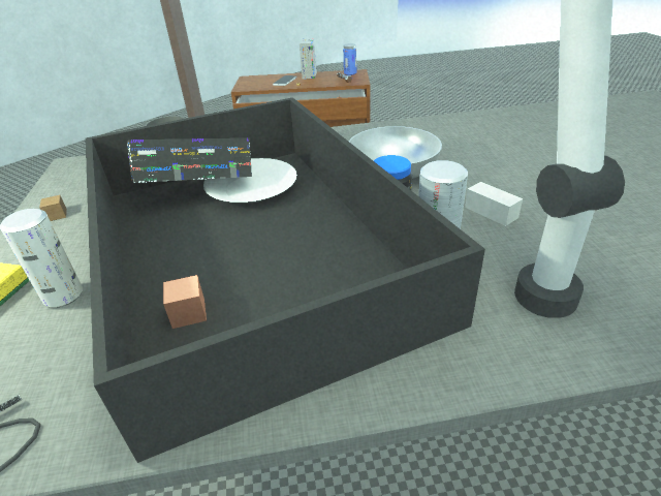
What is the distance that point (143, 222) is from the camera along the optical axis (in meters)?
0.806

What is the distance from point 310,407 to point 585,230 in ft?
1.189

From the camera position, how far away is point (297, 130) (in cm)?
94.6

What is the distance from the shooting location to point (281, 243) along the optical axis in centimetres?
73.3

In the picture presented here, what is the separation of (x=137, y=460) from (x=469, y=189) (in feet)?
2.010

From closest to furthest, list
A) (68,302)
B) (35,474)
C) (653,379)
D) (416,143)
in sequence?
(35,474) < (653,379) < (68,302) < (416,143)

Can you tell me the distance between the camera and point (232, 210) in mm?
824

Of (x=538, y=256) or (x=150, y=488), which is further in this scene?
(x=538, y=256)

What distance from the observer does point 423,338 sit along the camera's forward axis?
542 millimetres

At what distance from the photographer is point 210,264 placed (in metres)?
0.699

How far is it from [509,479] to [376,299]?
1.083 meters

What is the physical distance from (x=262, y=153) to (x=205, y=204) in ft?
0.645

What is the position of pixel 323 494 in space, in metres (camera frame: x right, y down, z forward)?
(-0.018, 0.675, 1.259)

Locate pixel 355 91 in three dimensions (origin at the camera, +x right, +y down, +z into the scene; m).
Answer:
(0.129, -0.800, 2.350)

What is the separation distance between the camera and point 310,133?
882 mm

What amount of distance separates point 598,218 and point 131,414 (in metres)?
0.727

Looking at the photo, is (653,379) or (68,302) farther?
(68,302)

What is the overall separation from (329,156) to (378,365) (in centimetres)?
42.0

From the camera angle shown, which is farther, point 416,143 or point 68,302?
point 416,143

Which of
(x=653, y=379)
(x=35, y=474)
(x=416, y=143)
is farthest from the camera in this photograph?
(x=416, y=143)

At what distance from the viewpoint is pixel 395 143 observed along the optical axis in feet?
3.146

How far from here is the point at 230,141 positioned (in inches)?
32.53

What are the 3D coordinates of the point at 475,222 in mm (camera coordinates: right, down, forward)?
(239, -42, 757)
